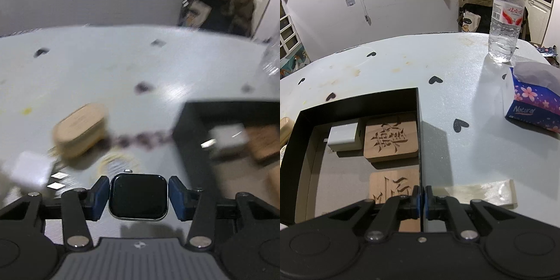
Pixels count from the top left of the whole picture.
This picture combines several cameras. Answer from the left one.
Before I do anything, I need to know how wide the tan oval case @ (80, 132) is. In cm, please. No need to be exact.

5 cm

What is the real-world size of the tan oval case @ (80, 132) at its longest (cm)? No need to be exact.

7 cm

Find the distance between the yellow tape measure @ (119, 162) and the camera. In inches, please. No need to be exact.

9 in

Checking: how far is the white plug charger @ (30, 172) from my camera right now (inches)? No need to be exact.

8 in

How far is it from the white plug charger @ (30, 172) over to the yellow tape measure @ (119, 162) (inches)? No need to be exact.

4 in

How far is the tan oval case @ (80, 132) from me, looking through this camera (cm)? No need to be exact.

22 cm

